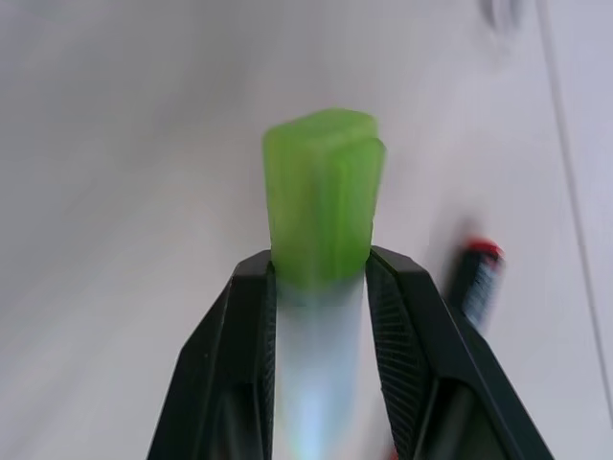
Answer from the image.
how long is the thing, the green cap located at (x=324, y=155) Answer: 3.7 centimetres
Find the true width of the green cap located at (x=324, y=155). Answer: 2.4 centimetres
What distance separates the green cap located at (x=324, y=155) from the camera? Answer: 7.0 centimetres
